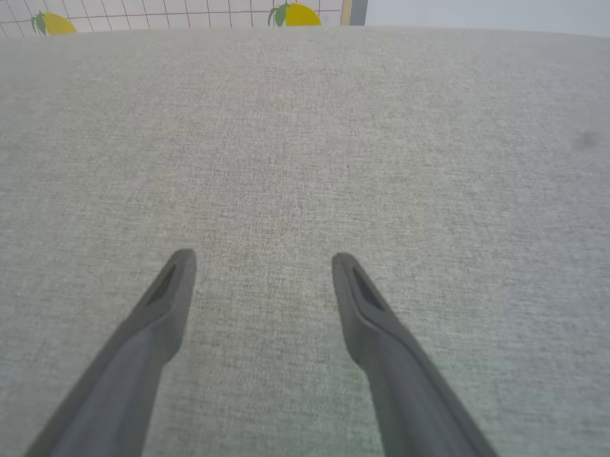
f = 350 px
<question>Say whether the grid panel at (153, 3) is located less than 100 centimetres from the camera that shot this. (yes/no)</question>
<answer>Yes</answer>
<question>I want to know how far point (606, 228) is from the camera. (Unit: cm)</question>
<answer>~16.0 centimetres</answer>
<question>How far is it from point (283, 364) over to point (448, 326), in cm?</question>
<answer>~5.7 centimetres</answer>
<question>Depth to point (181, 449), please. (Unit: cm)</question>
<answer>~9.5 centimetres</answer>
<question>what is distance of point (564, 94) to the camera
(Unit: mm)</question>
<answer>~239 millimetres</answer>
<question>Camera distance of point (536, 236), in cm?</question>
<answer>~15.3 centimetres</answer>
